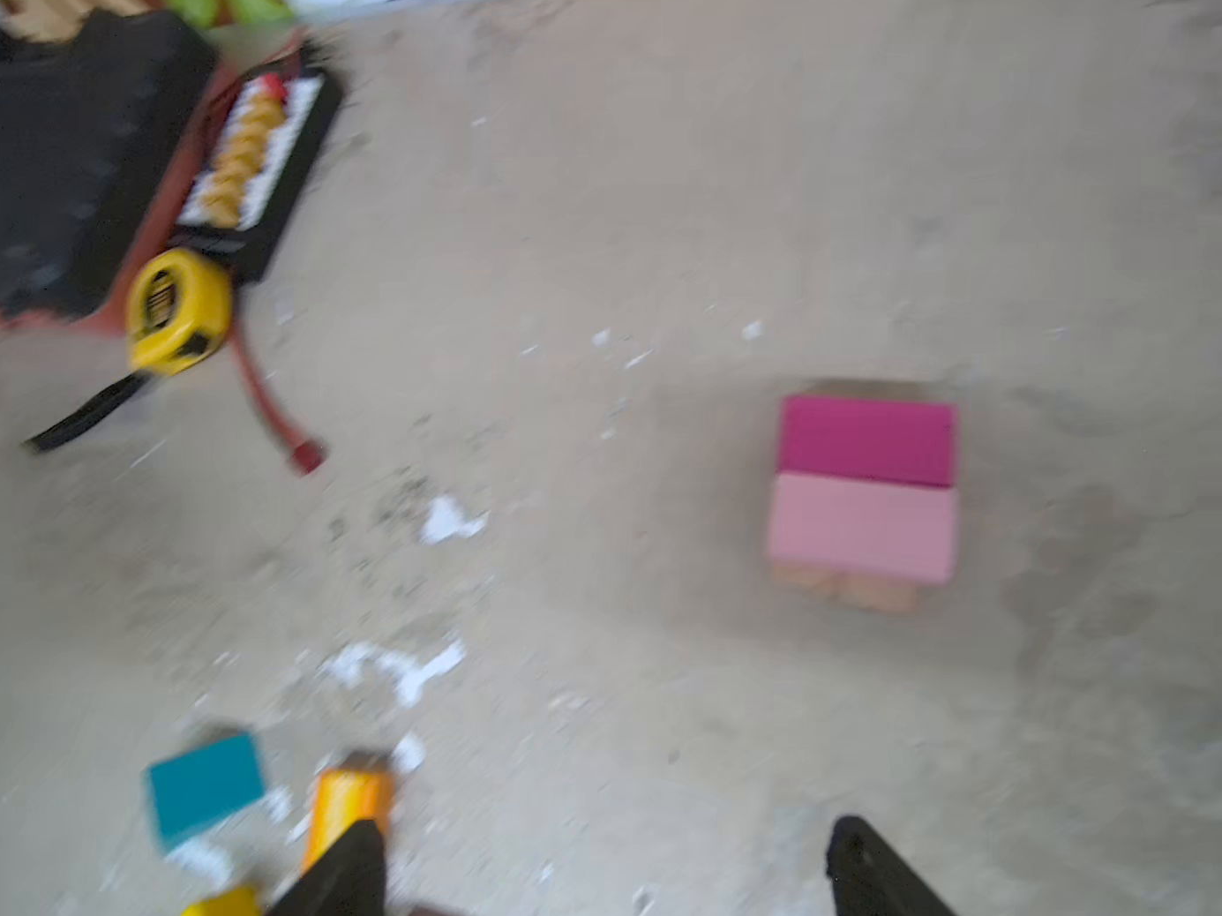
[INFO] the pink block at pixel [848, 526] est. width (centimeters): 3.1
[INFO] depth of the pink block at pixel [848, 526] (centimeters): 20.9
